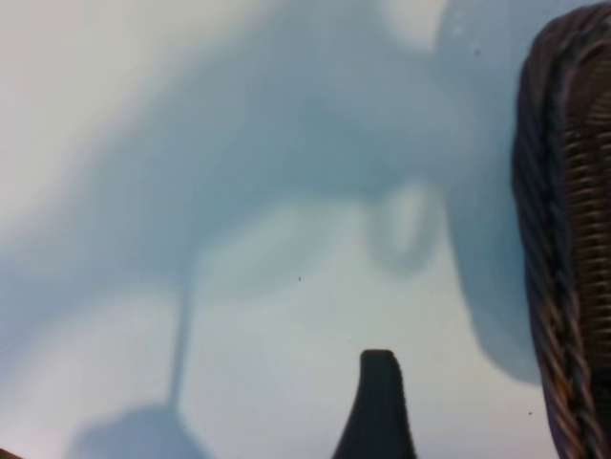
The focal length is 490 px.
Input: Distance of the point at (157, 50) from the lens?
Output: approximately 236 mm
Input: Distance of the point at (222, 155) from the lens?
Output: approximately 233 mm
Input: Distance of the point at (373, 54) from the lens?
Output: approximately 231 mm
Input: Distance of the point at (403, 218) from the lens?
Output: approximately 230 mm
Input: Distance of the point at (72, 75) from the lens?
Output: approximately 239 mm
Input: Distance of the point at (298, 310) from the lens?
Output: approximately 232 mm
